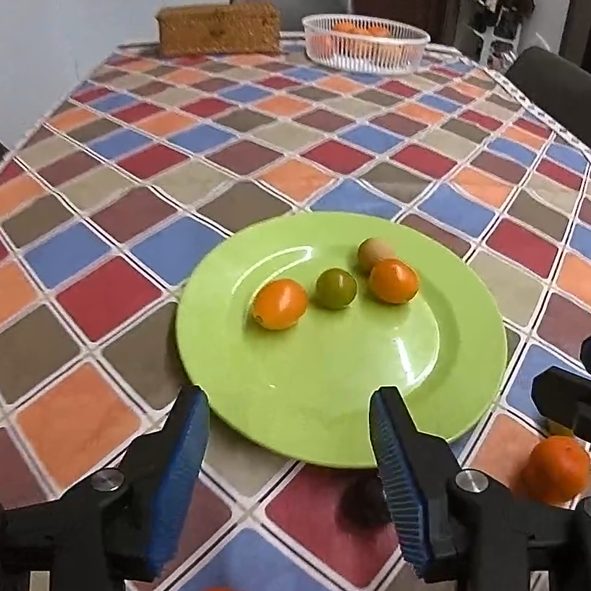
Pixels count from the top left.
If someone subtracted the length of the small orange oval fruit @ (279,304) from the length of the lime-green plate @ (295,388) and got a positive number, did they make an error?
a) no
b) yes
a)
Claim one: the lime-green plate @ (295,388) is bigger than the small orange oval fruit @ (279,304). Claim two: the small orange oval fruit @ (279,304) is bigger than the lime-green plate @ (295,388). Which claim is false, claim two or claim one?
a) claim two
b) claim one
a)
